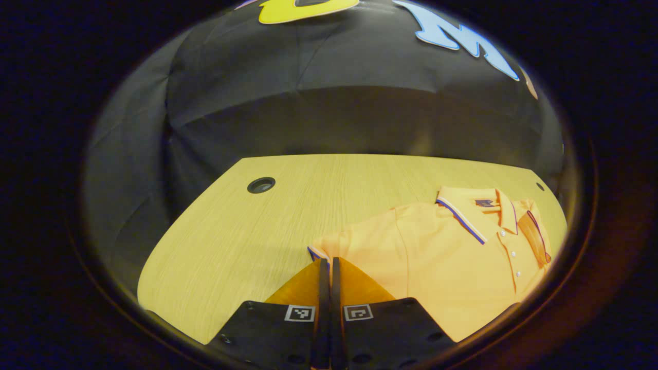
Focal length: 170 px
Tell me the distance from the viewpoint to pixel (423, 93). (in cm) 25.6 cm.
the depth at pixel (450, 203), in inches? 7.7 in.
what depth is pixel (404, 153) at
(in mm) 363 mm.
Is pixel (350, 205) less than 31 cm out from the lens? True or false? True.
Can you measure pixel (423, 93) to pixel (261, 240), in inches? 16.8 in.
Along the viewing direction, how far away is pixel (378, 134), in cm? 34.6 cm.
